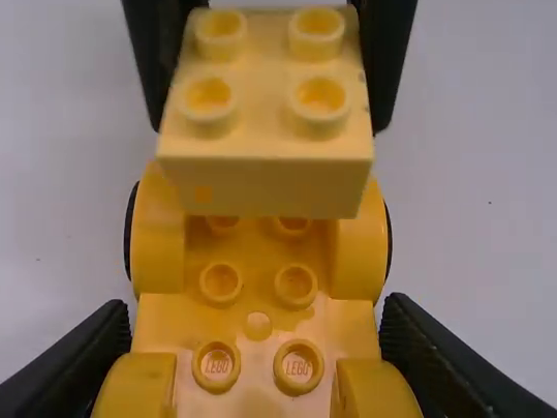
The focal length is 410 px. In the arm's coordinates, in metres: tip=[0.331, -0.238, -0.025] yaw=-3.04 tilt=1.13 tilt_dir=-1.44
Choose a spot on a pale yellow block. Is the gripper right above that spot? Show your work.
Pale yellow block: at (266, 119)
Where the gripper would land: (255, 320)
Offset right in the image ≈ 0.004 m
Offset up in the image ≈ 0.014 m
Image right, in the arm's axes = (cos(yaw), sin(yaw)) = (cos(-3.04), sin(-3.04)) = (-0.995, -0.101)
Image up, in the arm's axes = (-sin(yaw), cos(yaw)) = (0.101, -0.995)
Move = offset right × image right + offset up × image up = 0.004 × (-0.995, -0.101) + 0.014 × (0.101, -0.995) = (-0.003, -0.014) m
Target = tip + move = (0.331, -0.238) + (-0.003, -0.014) = (0.328, -0.252) m
Distance to move = √((-0.003)² + (-0.014)²) = 0.014 m
Lined up (within 0.02 m)? 0.014 < 0.02, so yes
